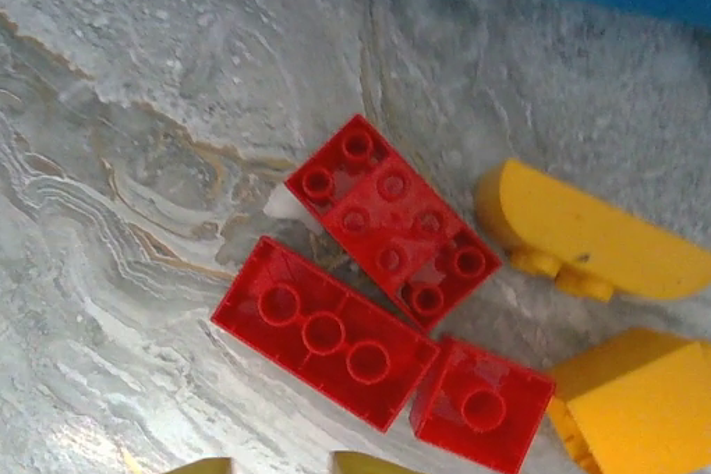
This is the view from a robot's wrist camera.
[request] Which side of the red lego at pixel 293,312 is the inner side, facing the square yellow-orange brick at pixel 636,406, in the image, right or left?
[reply] right
[request] Which side of the square yellow-orange brick at pixel 636,406, left or right in the camera view, faces away from the red lego at pixel 293,312?
[reply] right
